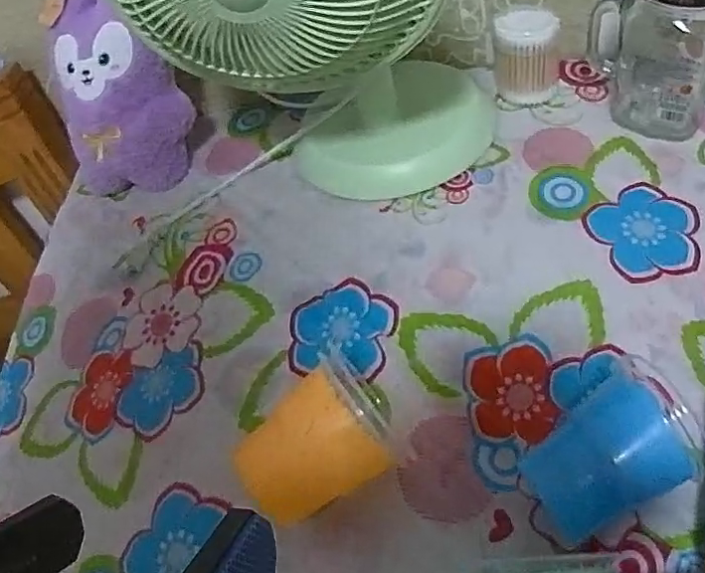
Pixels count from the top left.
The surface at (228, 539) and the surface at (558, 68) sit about 21.5 inches from each other.
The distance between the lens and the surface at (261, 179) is 20.9 inches.
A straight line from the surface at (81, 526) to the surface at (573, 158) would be 16.9 inches long.
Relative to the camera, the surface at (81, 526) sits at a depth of 5.7 inches.
